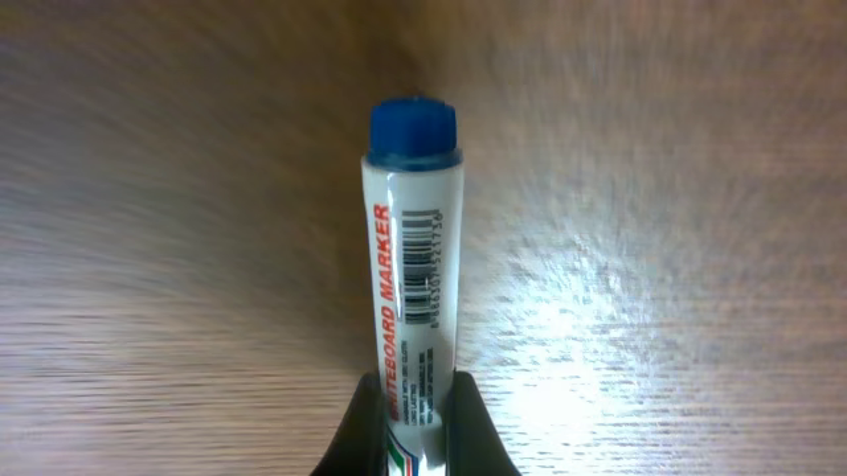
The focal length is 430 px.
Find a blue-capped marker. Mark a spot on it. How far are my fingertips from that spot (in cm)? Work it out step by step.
Where the fingertips would meet: pixel (418, 394), depth ≈ 9.5 cm
Blue-capped marker: pixel (413, 172), depth ≈ 6.3 cm
Ahead = object depth − fingertip depth = 6.3 − 9.5 = -3.2 cm
Right of the fingertips ≈ -0.1 cm
Down from the fingertips ≈ -4.4 cm
Total distance = √(ahead² + right² + down²) = √((-3.2)² + (-0.1)² + (-4.4)²) = 5.4 cm
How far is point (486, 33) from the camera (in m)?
0.07
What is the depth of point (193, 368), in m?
0.10
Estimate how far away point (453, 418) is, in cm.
7.3
